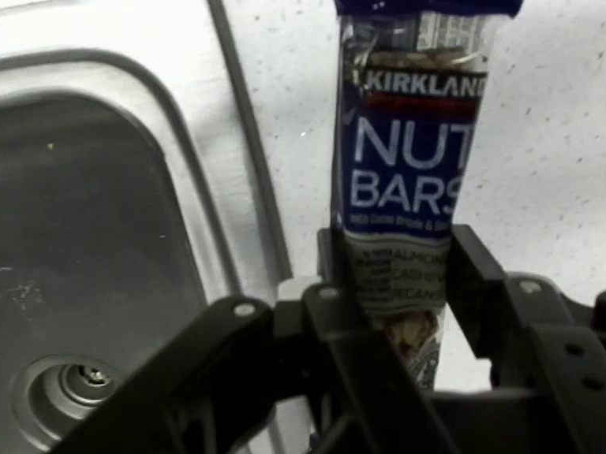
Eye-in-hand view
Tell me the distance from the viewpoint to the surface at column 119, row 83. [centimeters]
Depth: 27.2 centimeters.
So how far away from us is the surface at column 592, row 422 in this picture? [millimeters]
That's 82 millimeters.
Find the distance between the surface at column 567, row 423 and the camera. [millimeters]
That's 83 millimeters.
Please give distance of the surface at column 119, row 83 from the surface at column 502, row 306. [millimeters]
approx 214 millimeters
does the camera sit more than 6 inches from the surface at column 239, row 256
Yes.
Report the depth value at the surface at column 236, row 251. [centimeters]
30.7 centimeters.
